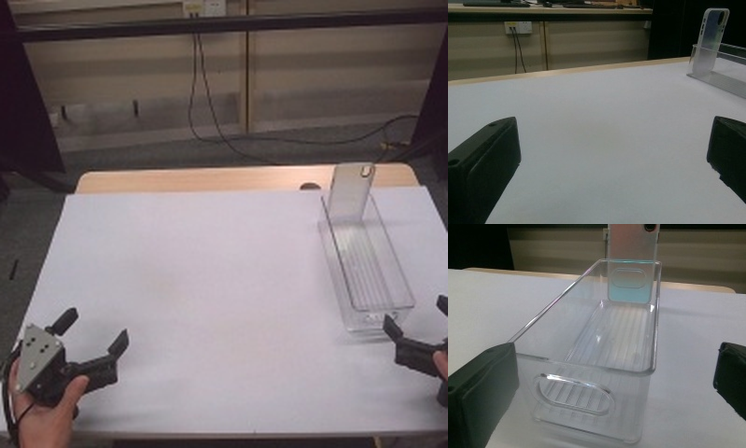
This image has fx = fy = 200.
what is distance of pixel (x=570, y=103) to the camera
The depth is 34.9 centimetres.

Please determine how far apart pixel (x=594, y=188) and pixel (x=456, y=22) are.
It comes to 139.3 centimetres.

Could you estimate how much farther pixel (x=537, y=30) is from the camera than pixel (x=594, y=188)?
I'd say 120.1 centimetres.

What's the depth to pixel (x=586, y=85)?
The depth is 41.8 centimetres.

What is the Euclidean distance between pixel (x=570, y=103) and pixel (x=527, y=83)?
Roughly 12.4 centimetres.

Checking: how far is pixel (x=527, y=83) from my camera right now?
The depth is 41.3 centimetres.

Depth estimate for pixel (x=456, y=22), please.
I'd estimate 115.5 centimetres.

